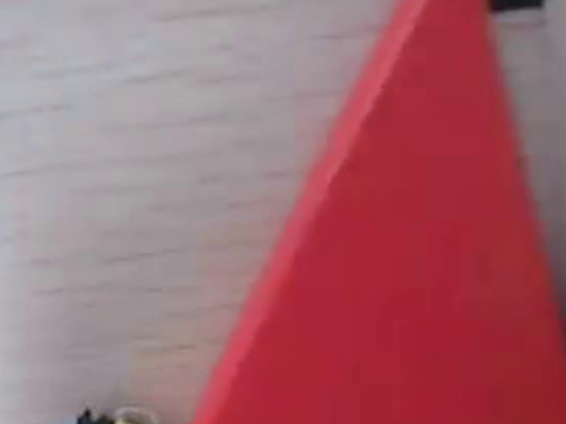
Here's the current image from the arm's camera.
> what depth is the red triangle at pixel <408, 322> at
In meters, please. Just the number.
0.125
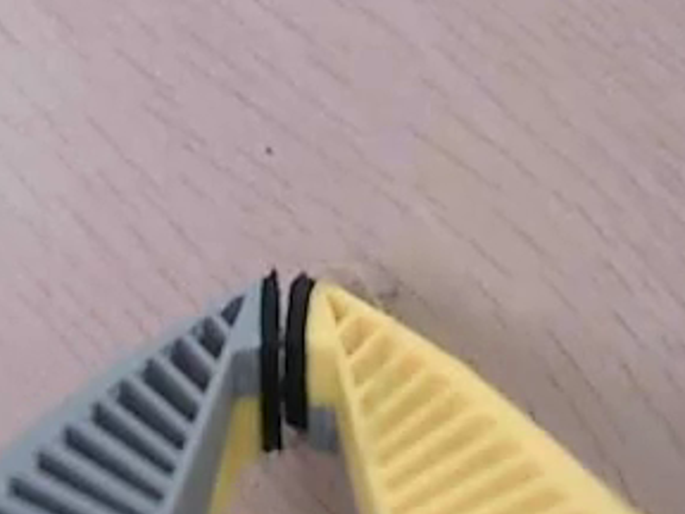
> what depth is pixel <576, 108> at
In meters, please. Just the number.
0.135
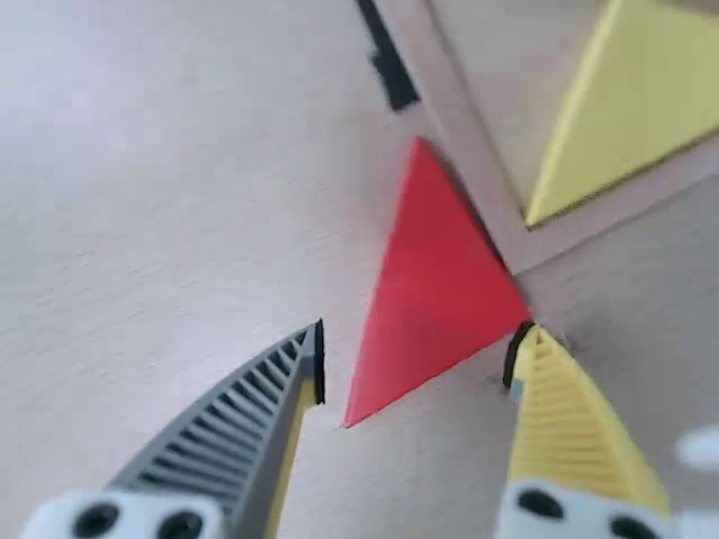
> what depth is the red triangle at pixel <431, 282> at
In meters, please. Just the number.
0.158
